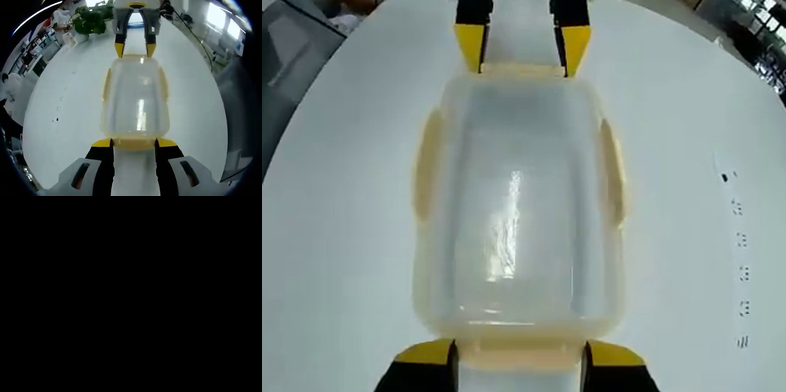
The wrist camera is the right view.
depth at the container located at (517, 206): 20.9 cm
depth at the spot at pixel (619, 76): 29.6 cm
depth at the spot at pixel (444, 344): 8.7 cm
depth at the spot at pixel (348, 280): 16.6 cm
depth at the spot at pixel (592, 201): 21.9 cm
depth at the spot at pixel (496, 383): 15.2 cm
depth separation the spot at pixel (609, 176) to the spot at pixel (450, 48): 5.1 cm
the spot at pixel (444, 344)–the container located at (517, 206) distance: 13.5 cm
